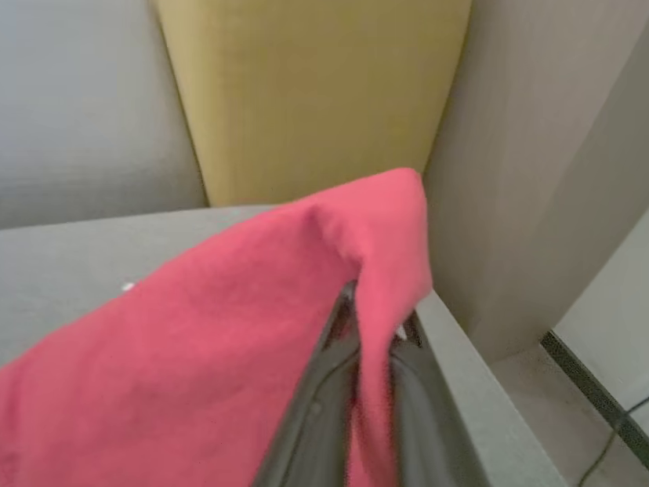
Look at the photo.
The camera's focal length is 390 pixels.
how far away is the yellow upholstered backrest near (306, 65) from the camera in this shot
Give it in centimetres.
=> 40.3 centimetres
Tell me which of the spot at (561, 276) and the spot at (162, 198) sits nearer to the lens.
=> the spot at (162, 198)
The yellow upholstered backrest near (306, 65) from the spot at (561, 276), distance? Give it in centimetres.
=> 54.5 centimetres
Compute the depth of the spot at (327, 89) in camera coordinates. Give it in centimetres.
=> 42.5 centimetres
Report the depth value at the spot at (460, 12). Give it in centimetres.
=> 42.8 centimetres
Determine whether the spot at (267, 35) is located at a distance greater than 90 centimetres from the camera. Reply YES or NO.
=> NO
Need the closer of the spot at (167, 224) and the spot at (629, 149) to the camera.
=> the spot at (167, 224)
